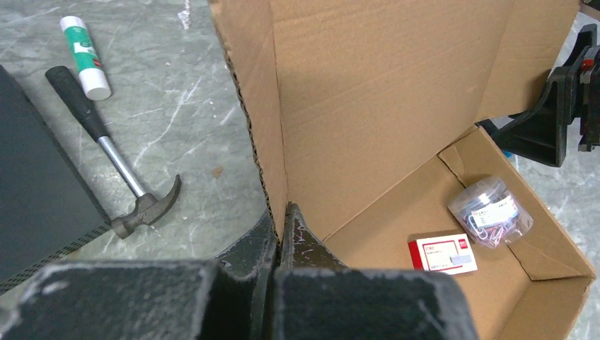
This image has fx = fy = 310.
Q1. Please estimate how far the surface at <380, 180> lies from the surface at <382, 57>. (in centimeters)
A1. 10.0 centimeters

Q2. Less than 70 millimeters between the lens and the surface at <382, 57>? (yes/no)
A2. no

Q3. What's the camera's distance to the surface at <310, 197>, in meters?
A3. 0.187 meters

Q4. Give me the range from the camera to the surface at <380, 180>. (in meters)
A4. 0.241 meters

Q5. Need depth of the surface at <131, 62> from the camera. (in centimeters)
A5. 30.0 centimeters

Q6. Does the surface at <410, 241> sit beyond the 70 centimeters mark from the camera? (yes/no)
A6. no

